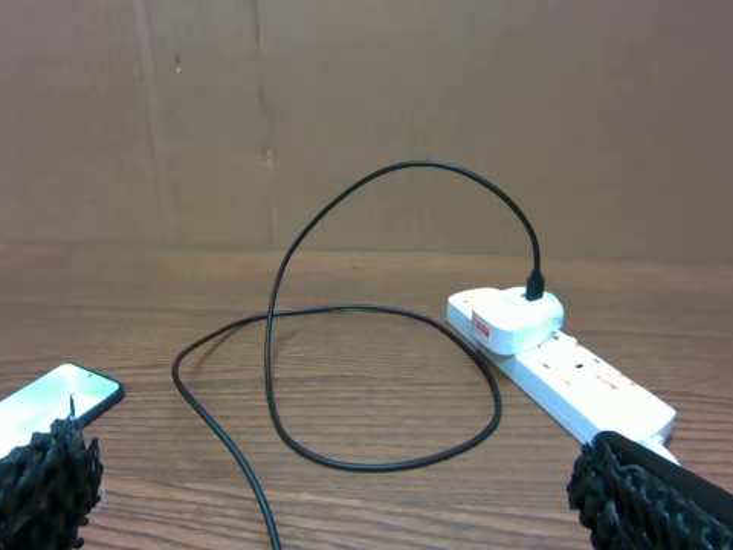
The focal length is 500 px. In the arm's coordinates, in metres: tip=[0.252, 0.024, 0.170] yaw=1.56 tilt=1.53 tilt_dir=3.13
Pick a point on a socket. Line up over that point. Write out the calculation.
Socket: pixel (582, 381)
Spot straight below the gripper: below the image
Error right in the image ≈ 0.164 m
Error up in the image ≈ 0.215 m
Image right, in the arm's axes = (cos(yaw), sin(yaw)) = (cos(1.56), sin(1.56)) = (0.011, 1.000)
Image up, in the arm's axes = (-sin(yaw), cos(yaw)) = (-1.000, 0.011)
Move = error right × image right + error up × image up = 0.164 × (0.011, 1.000) + 0.215 × (-1.000, 0.011) = (-0.213, 0.166) m
Goal = tip + move = (0.252, 0.024) + (-0.213, 0.166) = (0.039, 0.190) m
Distance to move = √((-0.213)² + 0.166²) = 0.270 m
Lined up before the move (within 0.02 m)? 0.270 ≥ 0.02, so no
